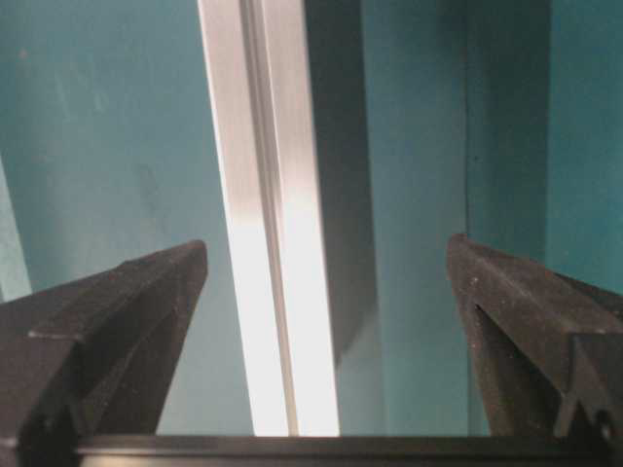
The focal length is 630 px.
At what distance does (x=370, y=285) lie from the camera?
255 mm

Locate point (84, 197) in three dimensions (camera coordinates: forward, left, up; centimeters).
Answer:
(24.2, 8.5, 1.7)

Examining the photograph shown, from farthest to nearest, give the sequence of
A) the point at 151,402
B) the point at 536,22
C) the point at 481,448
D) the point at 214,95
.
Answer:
the point at 536,22, the point at 214,95, the point at 151,402, the point at 481,448

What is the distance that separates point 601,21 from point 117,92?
0.580 feet

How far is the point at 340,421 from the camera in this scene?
10.76 inches

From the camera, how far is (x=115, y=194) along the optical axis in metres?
0.24

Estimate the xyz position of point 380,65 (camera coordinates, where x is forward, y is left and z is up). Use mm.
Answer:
(229, -26, 64)

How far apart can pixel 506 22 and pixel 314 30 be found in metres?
0.07

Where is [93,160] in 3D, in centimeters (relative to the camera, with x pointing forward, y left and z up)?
(23.7, 8.0, 3.1)

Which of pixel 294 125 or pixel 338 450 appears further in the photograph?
pixel 294 125

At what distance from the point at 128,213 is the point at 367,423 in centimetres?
13.4

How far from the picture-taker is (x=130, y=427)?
12.1cm

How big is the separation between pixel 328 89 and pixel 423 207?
0.192 feet

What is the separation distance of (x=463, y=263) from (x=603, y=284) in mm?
145

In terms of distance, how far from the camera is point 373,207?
9.67 inches

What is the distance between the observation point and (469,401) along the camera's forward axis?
0.27m

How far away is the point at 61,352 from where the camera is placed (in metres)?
0.09

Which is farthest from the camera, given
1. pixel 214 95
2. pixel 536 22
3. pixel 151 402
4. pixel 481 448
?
pixel 536 22

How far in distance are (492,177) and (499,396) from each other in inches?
5.25

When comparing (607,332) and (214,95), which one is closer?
(607,332)

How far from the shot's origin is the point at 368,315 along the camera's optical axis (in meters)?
0.26

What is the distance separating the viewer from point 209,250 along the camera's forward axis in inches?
9.80
